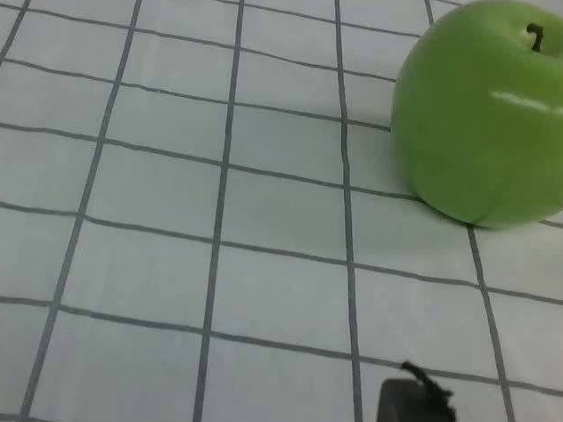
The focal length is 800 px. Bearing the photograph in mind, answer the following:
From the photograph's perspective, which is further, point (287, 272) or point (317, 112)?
point (317, 112)

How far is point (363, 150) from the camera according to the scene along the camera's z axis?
12.81 inches

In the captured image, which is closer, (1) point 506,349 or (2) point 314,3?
(1) point 506,349

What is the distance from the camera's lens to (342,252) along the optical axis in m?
0.283

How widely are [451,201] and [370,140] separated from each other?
0.168 feet

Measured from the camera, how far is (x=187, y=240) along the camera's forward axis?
0.881 feet

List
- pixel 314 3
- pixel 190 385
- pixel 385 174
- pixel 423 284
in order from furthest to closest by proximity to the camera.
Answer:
pixel 314 3 > pixel 385 174 > pixel 423 284 > pixel 190 385

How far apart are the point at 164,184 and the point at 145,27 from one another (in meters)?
0.097

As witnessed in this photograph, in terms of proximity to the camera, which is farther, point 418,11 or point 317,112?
point 418,11

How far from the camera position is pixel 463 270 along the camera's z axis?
29.1cm

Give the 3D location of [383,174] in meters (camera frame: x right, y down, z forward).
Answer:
(0.039, -0.014, 0.318)

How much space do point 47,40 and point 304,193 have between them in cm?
12.6

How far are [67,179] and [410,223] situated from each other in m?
0.125

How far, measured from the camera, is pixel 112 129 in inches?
11.73

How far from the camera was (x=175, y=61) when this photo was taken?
33.6 centimetres

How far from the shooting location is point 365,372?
24.9 cm

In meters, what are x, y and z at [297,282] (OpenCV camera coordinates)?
(0.005, 0.024, 0.268)

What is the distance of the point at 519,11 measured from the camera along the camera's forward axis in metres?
0.285

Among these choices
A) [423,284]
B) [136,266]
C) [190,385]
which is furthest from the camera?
[423,284]

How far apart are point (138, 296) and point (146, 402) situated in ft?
0.123

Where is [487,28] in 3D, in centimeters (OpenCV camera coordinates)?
(6.6, -6.0, 27.4)

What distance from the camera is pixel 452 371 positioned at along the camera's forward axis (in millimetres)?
258

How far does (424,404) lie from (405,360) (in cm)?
15.3
